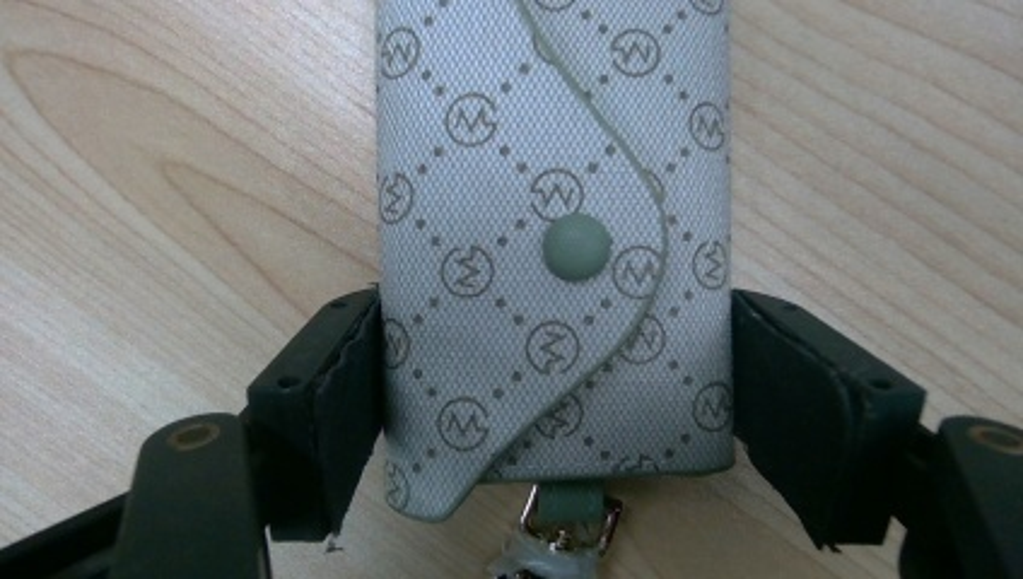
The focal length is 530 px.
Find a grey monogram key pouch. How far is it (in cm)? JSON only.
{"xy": [556, 242], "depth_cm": 7.3}
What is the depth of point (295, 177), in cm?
10.9
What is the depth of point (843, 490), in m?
0.065
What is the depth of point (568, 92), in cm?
7.2
